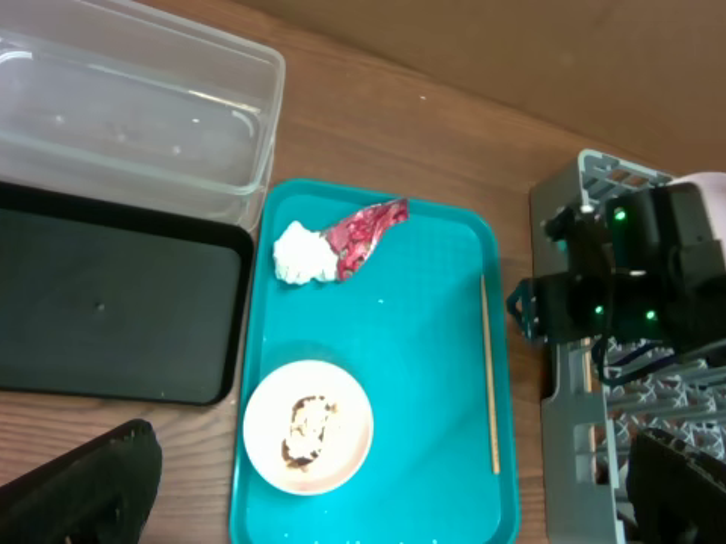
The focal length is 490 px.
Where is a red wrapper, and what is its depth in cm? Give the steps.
Position in the image: (353, 236)
Endpoints: (348, 216), (375, 244)
Size in the image = √((375 − 348)² + (244 − 216)²) = 39 px
Actual size ≈ 4.5 cm
Depth = focal length × actual size ÷ size in the image = 490 × 4.5 ÷ 39 = 56.5 cm
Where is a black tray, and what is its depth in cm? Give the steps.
Position in the image: (80, 292)
Endpoints: (71, 393), (86, 200)
Size in the image = √((86 − 71)² + (393 − 200)²) = 194 px
Actual size ≈ 18.4 cm
Depth = focal length × actual size ÷ size in the image = 490 × 18.4 ÷ 194 = 46.5 cm
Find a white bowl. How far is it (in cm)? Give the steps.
Position in the image: (306, 378)
Endpoints: (307, 361), (307, 494)
Size in the image = 494 − 361 = 133 px
Actual size ≈ 12.3 cm
Depth = focal length × actual size ÷ size in the image = 490 × 12.3 ÷ 133 = 45.3 cm
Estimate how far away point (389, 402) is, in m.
0.539
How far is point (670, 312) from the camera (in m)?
0.368
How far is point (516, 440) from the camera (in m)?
0.577
